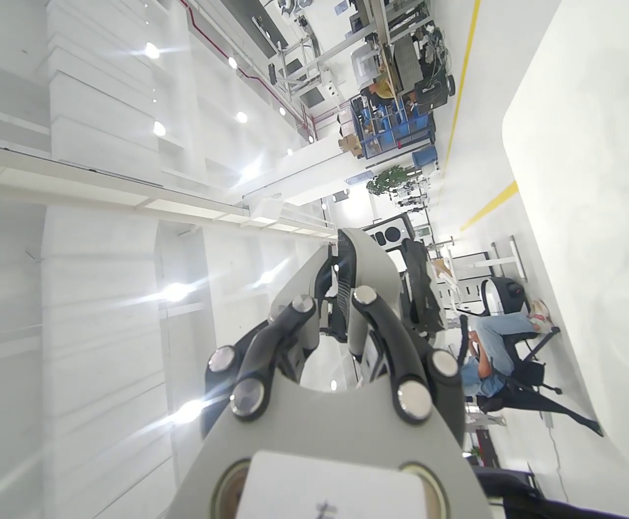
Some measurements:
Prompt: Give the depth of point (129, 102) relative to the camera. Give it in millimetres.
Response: 3559 millimetres, roughly.

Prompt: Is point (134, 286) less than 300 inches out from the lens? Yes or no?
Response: yes

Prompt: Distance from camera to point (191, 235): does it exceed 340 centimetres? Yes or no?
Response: yes

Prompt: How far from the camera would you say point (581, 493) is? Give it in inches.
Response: Looks like 79.1 inches.

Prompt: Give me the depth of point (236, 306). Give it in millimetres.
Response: 5075 millimetres from the camera.

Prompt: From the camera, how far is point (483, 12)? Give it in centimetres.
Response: Close to 178.8 centimetres.

